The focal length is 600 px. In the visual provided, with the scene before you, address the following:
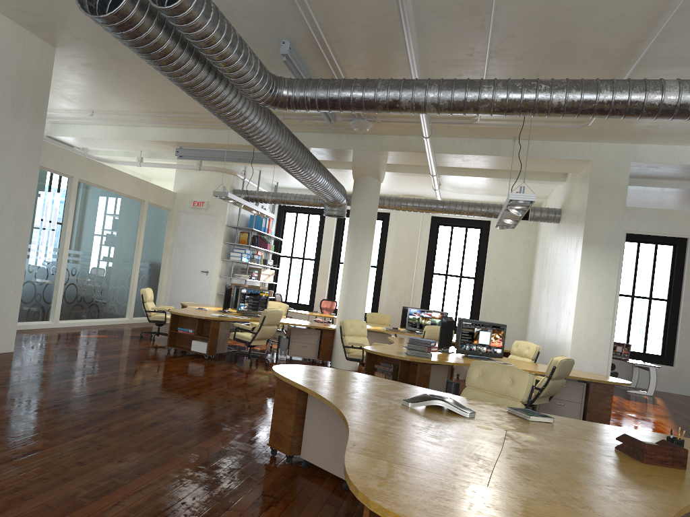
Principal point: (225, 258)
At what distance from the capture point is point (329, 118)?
9.74 metres

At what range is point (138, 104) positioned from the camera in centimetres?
1114

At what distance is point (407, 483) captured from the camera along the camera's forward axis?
2.47 m

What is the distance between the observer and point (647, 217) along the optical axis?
9.48 meters

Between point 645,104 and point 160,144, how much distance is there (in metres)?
9.46

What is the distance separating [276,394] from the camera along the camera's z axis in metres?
5.16

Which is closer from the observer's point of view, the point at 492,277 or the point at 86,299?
the point at 86,299

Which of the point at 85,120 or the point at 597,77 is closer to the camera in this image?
the point at 597,77

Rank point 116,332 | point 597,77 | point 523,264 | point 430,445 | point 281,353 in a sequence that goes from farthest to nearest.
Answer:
1. point 523,264
2. point 116,332
3. point 281,353
4. point 597,77
5. point 430,445

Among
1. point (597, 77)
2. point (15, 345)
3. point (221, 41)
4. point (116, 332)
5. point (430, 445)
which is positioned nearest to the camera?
point (430, 445)

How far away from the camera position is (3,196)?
8055mm

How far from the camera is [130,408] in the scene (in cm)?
614

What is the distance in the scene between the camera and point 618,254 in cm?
959

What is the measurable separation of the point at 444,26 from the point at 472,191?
9881 millimetres

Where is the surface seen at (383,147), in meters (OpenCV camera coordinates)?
(2.91, -2.05, 11.05)

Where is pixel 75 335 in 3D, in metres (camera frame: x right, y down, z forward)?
(-2.80, 1.44, 11.15)

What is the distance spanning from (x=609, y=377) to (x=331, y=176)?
5.76m

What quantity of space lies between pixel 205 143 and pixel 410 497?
35.1 feet

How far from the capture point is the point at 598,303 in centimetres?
964

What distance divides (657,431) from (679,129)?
14.7ft

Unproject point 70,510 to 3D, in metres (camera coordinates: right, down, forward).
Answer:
(-0.92, 1.49, 3.52)

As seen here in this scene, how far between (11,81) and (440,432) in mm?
6918

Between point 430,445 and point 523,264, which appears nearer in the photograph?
point 430,445
